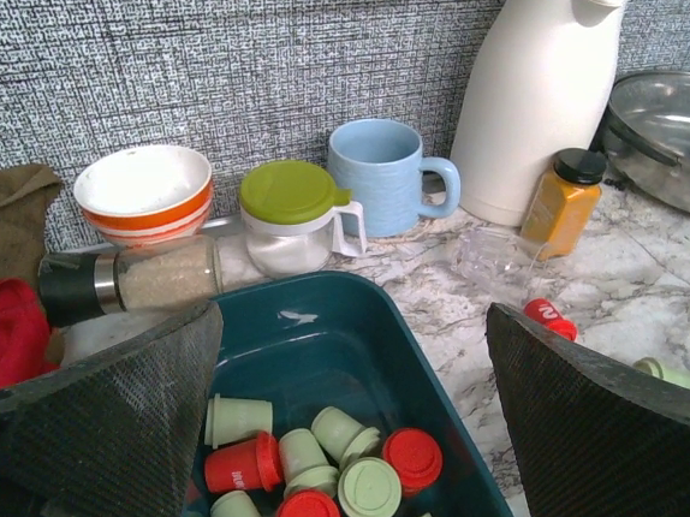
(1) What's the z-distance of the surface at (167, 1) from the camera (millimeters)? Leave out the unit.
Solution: 391
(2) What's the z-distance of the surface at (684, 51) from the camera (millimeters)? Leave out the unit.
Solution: 633
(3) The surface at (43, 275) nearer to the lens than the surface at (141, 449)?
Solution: No.
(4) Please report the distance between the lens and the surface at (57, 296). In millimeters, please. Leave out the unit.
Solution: 358
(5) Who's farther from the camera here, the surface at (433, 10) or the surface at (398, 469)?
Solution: surface at (433, 10)
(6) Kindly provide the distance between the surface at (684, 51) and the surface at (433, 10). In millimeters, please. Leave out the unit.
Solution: 412
